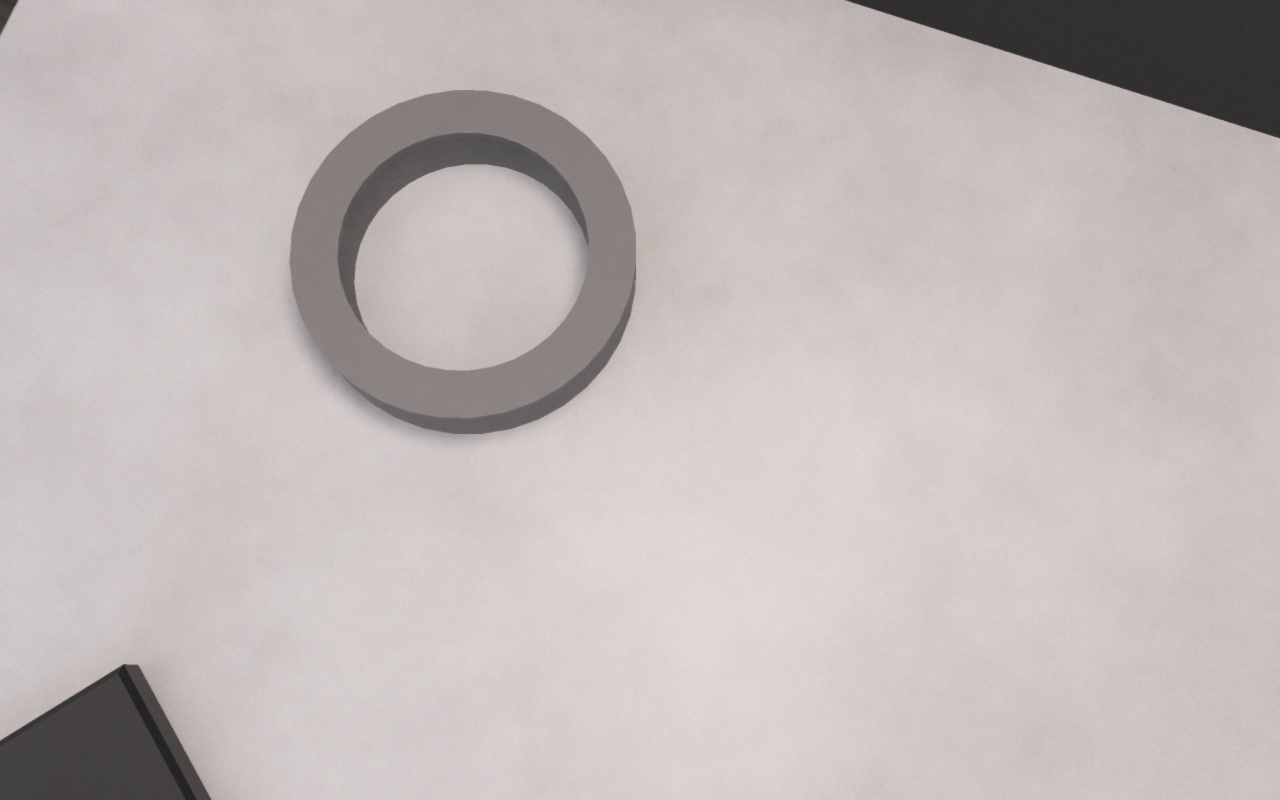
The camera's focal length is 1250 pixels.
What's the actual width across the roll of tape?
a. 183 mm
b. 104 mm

b. 104 mm

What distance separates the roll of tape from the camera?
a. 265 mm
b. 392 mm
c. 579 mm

b. 392 mm

